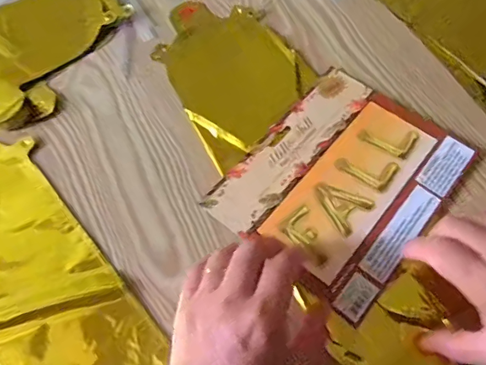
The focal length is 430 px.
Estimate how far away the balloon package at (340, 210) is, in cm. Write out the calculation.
Edge pixels: (469, 146), (338, 313)
Actual size ≈ 18.6 cm
Size in the image = √((469 − 338)² + (313 − 146)²) = 212 px
Depth = focal length × actual size / size in the image = 430 × 18.6 / 212 = 37.7 cm
